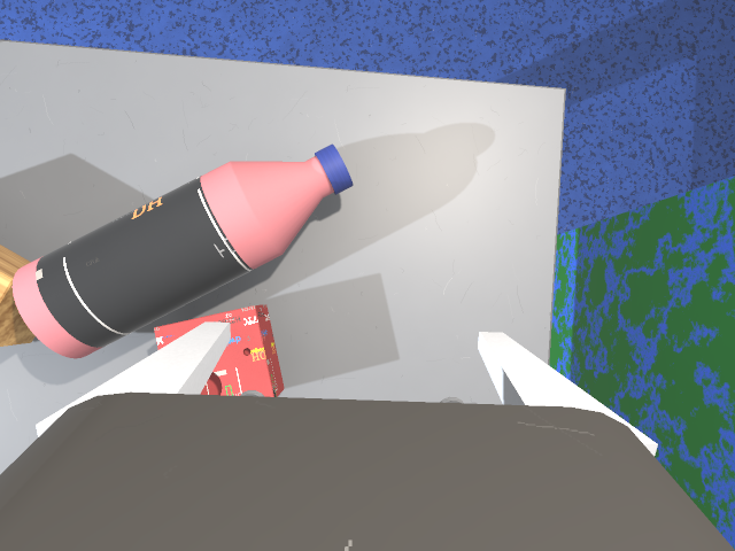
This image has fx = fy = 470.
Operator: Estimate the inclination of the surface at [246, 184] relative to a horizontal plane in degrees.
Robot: 30
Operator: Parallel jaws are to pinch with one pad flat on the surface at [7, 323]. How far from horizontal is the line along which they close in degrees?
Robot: 0
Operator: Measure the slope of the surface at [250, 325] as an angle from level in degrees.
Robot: 0
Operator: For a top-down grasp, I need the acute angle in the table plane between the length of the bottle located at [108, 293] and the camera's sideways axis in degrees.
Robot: 28
